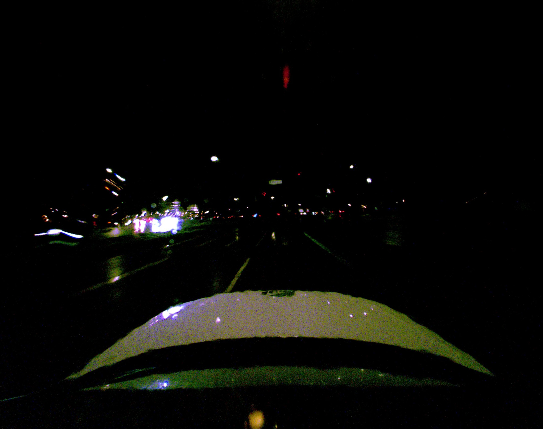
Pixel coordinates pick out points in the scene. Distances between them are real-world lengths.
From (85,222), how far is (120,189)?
5.88 meters

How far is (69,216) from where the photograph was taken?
51049mm

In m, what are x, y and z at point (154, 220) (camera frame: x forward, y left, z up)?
(44.30, 26.42, -1.65)

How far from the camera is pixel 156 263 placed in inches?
265

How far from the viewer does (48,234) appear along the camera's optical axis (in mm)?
18074

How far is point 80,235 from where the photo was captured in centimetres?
2000

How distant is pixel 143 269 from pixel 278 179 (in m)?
21.5

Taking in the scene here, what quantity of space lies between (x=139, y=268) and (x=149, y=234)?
504 inches

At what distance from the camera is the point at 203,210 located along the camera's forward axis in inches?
918

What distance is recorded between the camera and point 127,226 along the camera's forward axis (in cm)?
3948

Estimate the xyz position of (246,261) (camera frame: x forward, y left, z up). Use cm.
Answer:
(675, 95, -160)

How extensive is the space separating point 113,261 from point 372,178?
35318 mm

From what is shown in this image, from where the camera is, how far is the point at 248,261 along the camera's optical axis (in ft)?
22.0

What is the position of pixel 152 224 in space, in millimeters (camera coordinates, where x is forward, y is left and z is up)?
(43914, 26556, -2446)

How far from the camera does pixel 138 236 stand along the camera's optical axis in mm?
15286

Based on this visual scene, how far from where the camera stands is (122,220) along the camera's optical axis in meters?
39.0
